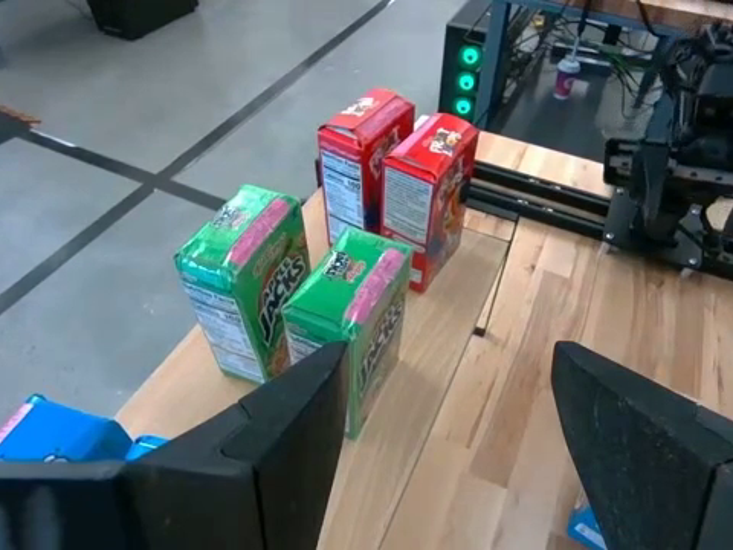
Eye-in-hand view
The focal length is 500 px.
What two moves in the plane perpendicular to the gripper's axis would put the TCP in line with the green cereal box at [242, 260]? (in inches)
Left 4.0 in; down 1.0 in.
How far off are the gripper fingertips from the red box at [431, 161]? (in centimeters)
Around 24.4 cm.
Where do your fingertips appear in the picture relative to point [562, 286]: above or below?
Below.
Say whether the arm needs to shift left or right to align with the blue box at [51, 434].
Left.
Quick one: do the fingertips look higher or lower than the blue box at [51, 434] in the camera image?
Higher.
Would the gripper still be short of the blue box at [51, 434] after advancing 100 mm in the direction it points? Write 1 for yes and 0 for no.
0
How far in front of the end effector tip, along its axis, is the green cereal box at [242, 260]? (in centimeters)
Around 15.8 cm.
